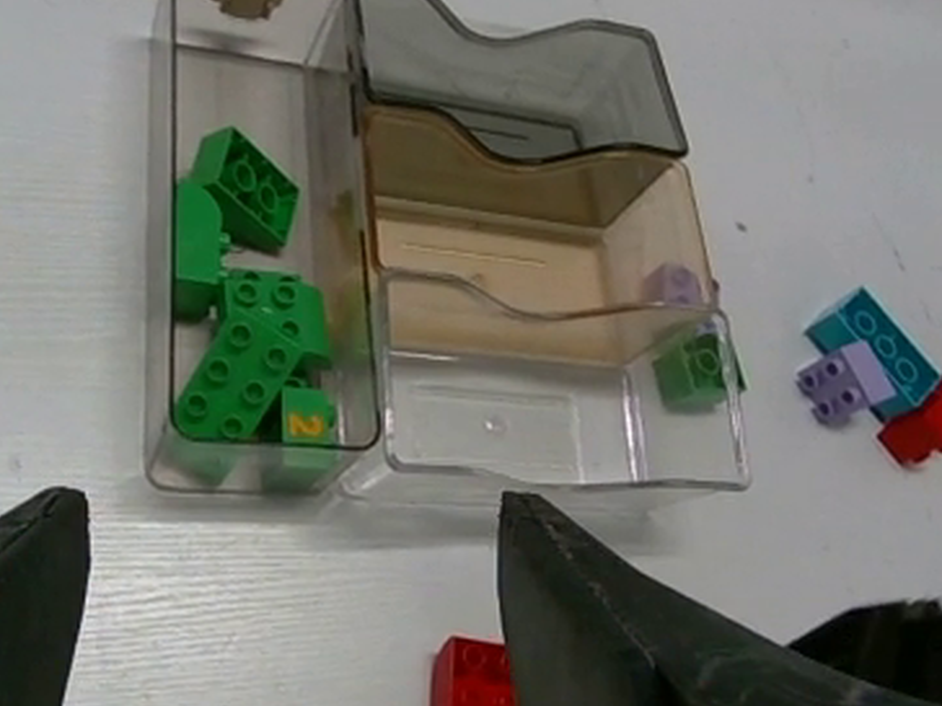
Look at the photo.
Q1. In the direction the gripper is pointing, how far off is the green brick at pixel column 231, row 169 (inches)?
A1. 10.5

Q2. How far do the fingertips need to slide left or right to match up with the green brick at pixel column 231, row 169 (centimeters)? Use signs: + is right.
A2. -3.6

